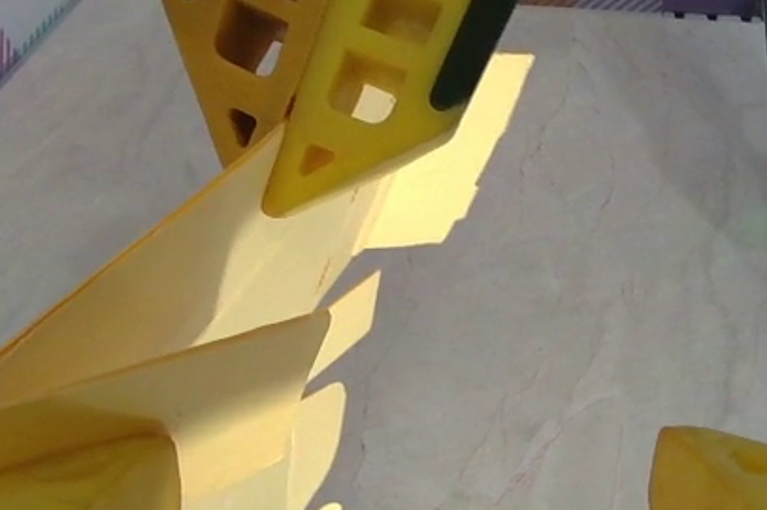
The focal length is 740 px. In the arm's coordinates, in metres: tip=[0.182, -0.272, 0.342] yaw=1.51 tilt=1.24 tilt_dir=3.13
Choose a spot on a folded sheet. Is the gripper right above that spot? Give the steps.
Folded sheet: at (191, 322)
Spot straight below the gripper: below the picture
Gap right in the picture ≈ -0.032 m
Gap up in the picture ≈ 0.023 m
Picture right, in the arm's axes = (cos(yaw), sin(yaw)) = (cos(1.51), sin(1.51)) = (0.061, 0.998)
Picture up, in the arm's axes = (-sin(yaw), cos(yaw)) = (-0.998, 0.061)
Move = gap right × picture right + gap up × picture up = -0.032 × (0.061, 0.998) + 0.023 × (-0.998, 0.061) = (-0.025, -0.031) m
Target = tip + move = (0.182, -0.272) + (-0.025, -0.031) = (0.157, -0.303) m
Length of the move = √((-0.025)² + (-0.031)²) = 0.040 m
Lined up (within 0.02 m)? 0.040 ≥ 0.02, so no
